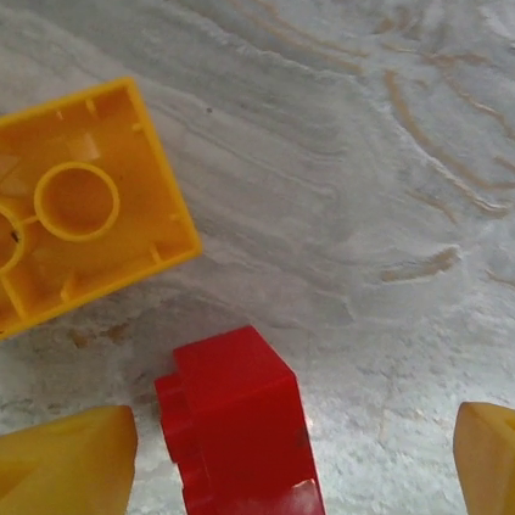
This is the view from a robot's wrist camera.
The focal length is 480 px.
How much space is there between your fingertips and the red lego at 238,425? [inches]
Around 0.6 in.

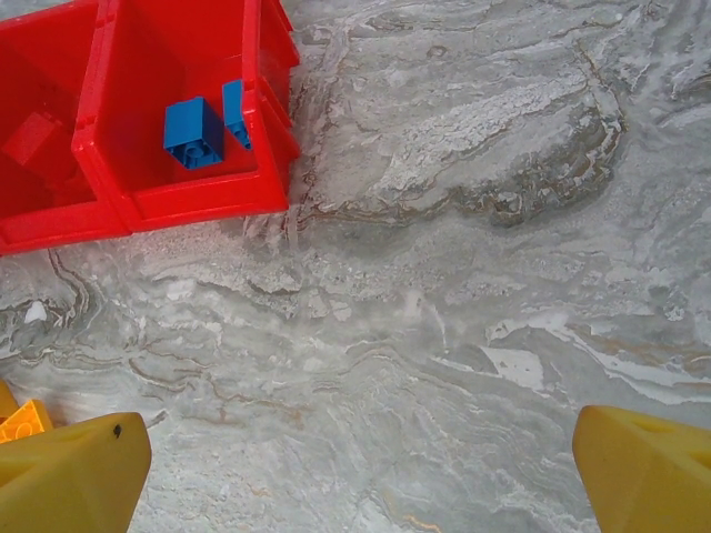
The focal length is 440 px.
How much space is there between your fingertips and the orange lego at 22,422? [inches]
Around 12.2 in.

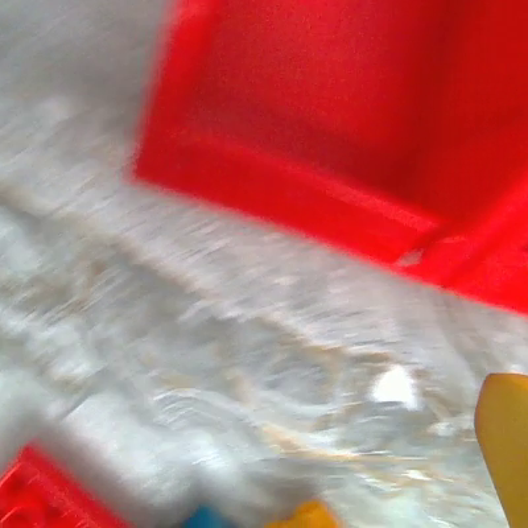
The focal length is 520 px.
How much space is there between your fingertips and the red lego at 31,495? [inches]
Around 4.5 in.

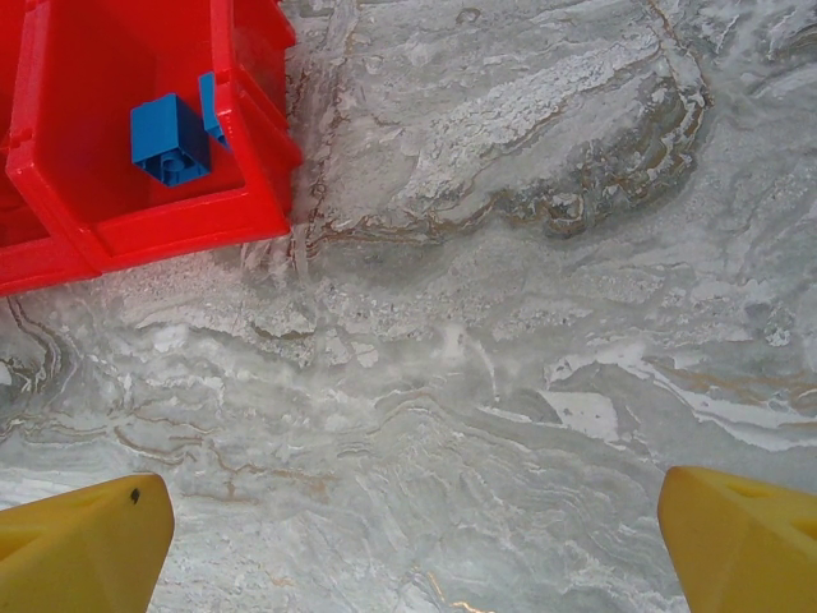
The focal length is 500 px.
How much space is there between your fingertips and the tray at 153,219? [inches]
Around 9.0 in.

